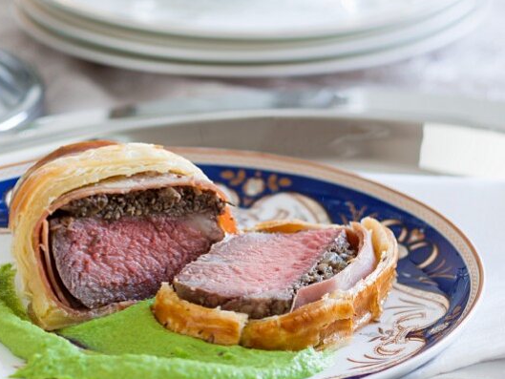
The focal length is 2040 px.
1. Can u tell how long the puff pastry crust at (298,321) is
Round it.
Around 0.09 meters long.
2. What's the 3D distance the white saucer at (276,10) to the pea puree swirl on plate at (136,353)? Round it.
Roughly 0.34 meters.
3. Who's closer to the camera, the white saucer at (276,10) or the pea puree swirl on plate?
the pea puree swirl on plate
